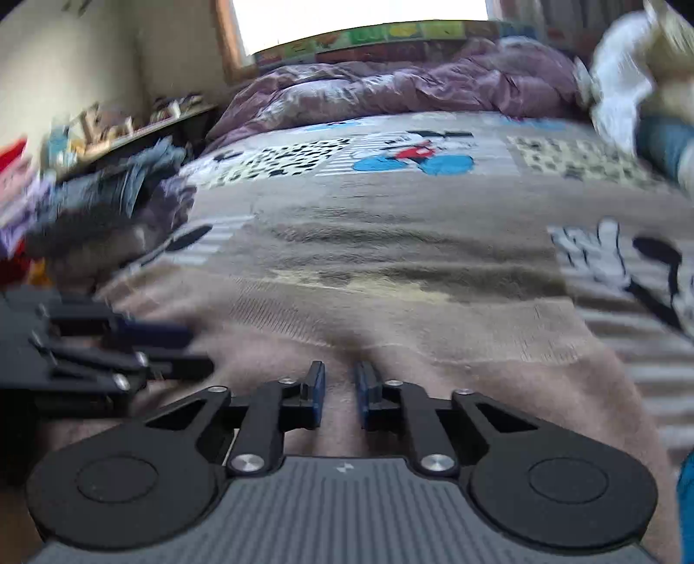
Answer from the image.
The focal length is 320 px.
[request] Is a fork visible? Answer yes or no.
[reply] No
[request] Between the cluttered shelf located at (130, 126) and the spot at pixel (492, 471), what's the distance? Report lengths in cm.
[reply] Approx. 214.5 cm
